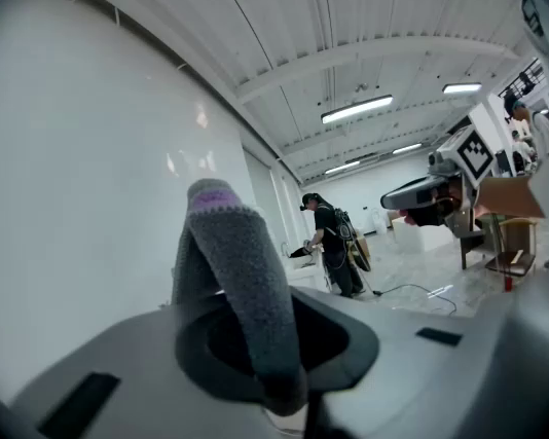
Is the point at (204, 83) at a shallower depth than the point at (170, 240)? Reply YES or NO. NO
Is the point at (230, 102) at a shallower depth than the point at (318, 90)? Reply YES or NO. YES
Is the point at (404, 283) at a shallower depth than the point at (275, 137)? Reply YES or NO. YES
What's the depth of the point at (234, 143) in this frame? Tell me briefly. It's roughly 5.0 feet from the lens.
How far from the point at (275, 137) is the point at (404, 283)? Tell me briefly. Around 10.2 feet.
